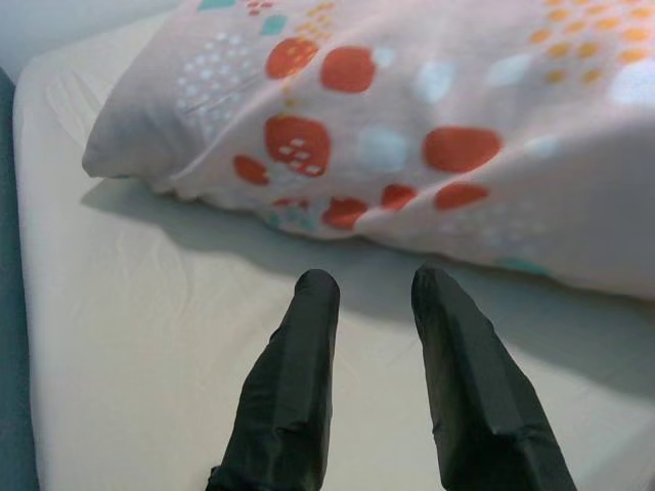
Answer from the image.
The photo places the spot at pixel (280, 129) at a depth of 9 in.
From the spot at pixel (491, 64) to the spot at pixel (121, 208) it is 13 in.
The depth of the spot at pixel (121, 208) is 15 in.
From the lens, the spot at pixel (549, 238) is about 8 in away.
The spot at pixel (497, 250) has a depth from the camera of 9 in.
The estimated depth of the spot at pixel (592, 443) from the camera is 8 in.
